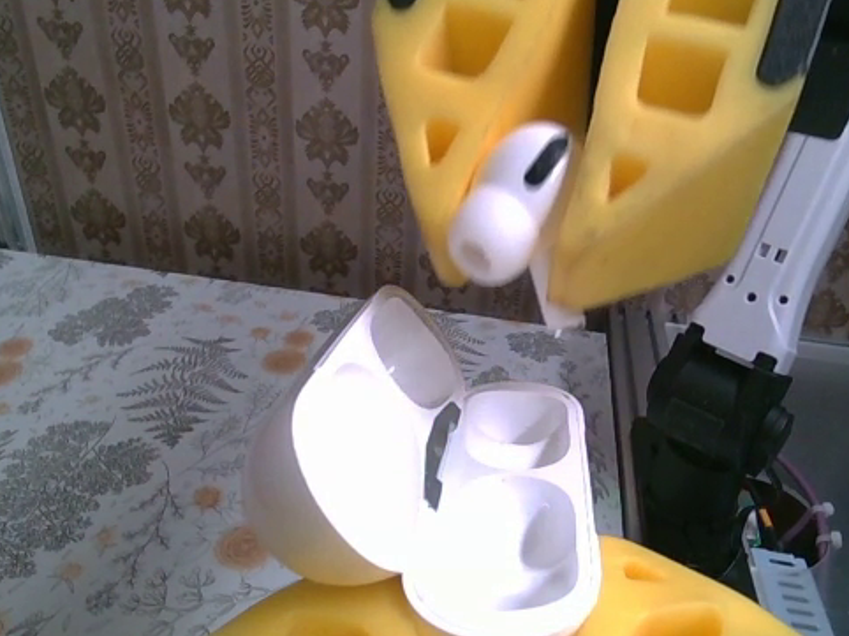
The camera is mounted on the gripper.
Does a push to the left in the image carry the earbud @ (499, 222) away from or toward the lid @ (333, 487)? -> toward
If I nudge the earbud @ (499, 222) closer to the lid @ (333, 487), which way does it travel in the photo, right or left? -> left
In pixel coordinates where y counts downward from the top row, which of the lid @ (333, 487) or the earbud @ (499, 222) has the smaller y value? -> the earbud
